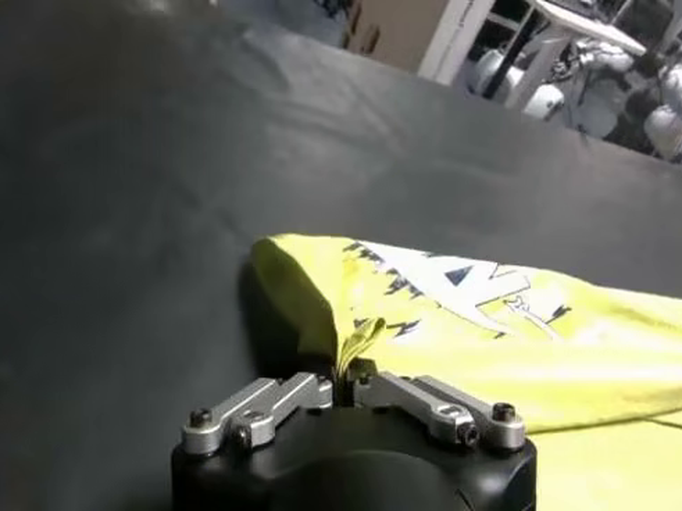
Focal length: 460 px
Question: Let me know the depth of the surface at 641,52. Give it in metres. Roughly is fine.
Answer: Depth: 1.37 m.

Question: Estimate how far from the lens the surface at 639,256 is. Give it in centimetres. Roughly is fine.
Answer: The surface at 639,256 sits about 46 cm away.

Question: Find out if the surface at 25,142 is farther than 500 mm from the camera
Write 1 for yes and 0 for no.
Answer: 0

